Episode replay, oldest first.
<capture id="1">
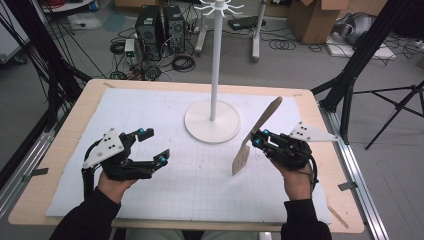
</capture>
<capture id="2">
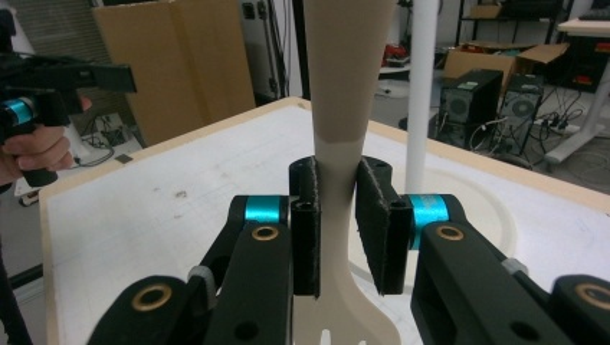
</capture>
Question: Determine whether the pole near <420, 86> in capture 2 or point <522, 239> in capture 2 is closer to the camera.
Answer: Of the pole near <420, 86> in capture 2 and point <522, 239> in capture 2, nearest the camera position is the pole near <420, 86> in capture 2.

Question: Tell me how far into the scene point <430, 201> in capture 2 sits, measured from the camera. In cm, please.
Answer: Point <430, 201> in capture 2 sits 8.0 centimetres from the camera.

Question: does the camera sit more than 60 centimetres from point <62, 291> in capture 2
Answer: No

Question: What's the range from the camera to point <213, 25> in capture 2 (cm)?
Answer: Along the camera's viewing axis, point <213, 25> in capture 2 is 177.0 centimetres out.

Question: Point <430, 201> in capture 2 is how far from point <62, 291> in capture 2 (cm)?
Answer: The distance from point <62, 291> in capture 2 to point <430, 201> in capture 2 is 41.3 centimetres.

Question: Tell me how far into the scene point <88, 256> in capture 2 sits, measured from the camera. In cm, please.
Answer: The camera depth at point <88, 256> in capture 2 is 38.2 centimetres.

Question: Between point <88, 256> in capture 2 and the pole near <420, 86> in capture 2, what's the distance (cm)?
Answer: The distance from point <88, 256> in capture 2 to the pole near <420, 86> in capture 2 is 42.4 centimetres.

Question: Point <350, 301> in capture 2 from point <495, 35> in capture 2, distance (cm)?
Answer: From point <350, 301> in capture 2 to point <495, 35> in capture 2 it is 336.7 centimetres.

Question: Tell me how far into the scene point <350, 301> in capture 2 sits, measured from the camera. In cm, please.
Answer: The distance from the camera to point <350, 301> in capture 2 comes out to 13.3 centimetres.

